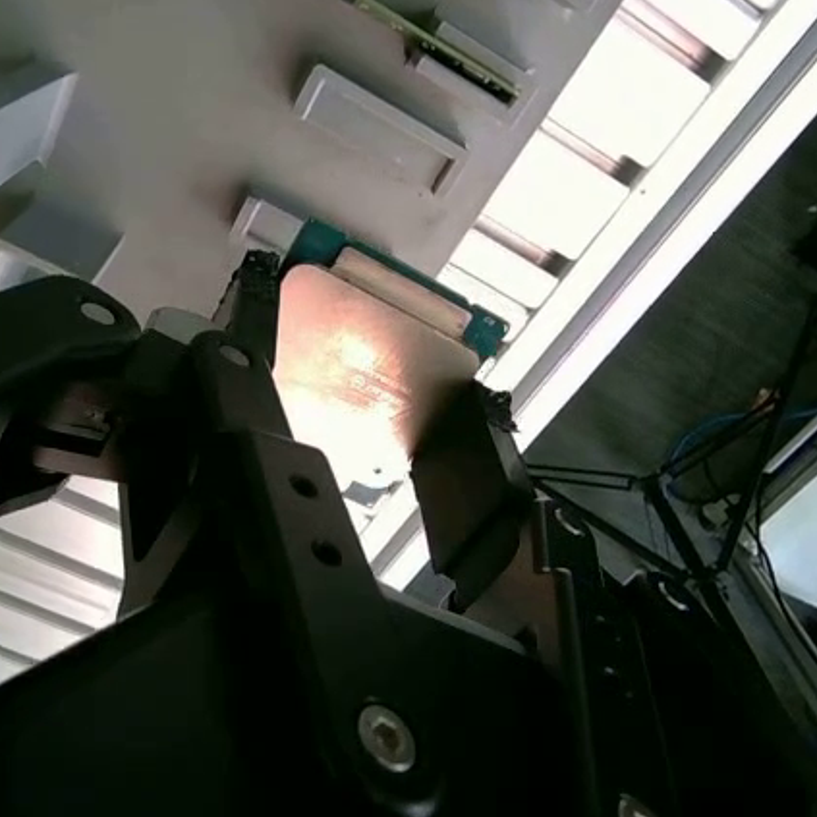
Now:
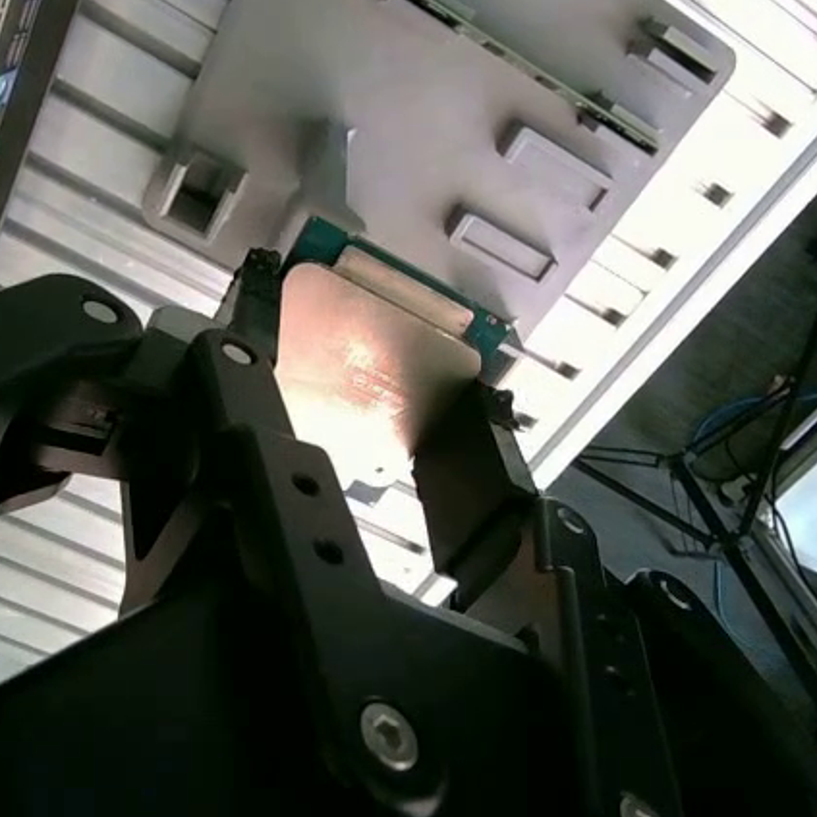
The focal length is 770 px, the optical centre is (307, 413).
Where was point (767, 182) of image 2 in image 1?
[698, 152]
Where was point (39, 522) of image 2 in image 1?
out of view
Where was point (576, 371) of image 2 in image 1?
hidden
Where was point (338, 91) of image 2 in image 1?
[46, 16]
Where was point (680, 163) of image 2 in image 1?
[569, 123]
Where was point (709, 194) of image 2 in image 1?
[617, 170]
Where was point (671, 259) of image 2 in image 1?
[566, 265]
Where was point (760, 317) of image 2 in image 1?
[742, 325]
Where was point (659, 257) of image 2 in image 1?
[550, 262]
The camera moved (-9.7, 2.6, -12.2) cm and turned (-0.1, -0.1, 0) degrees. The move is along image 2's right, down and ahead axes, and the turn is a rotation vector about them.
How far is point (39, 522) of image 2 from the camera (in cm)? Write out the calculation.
In image 1: out of view, so can't triangulate
Estimated depth ~ 52.2 cm
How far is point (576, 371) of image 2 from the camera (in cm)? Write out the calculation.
In image 1: hidden, so can't triangulate
Estimated depth ~ 44.7 cm
